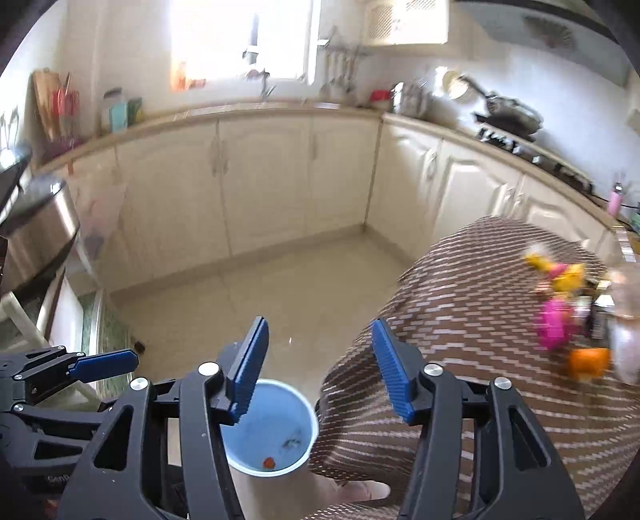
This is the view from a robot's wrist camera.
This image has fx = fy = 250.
(1) I'm wondering how far the point at (387, 243) is from the point at (236, 71).
(a) 143 centimetres
(b) 70 centimetres
(c) 290 centimetres
(d) 35 centimetres
Solution: a
(2) I'd like the distance from the camera to the point at (198, 243).
(a) 575 centimetres
(b) 107 centimetres
(c) 328 centimetres
(d) 187 centimetres
Solution: b
(3) Which sits in front relative to the camera, the point at (243, 299) or the point at (264, 268)?
(a) the point at (264, 268)
(b) the point at (243, 299)
Solution: b
(4) Of the point at (152, 257) and the point at (387, 243), which one is farther from the camera?
(a) the point at (152, 257)
(b) the point at (387, 243)
Solution: b
(5) Give me the range from the camera to the point at (236, 71).
(a) 109 centimetres
(b) 61 centimetres
(c) 197 centimetres
(d) 34 centimetres
Solution: a
(6) Where along the depth axis is the point at (437, 370), counting from the camera?
(a) 7 centimetres
(b) 2 centimetres
(c) 4 centimetres
Solution: a
(7) Now find how far the point at (152, 257) is from the point at (264, 268).
(a) 59 centimetres
(b) 33 centimetres
Solution: a
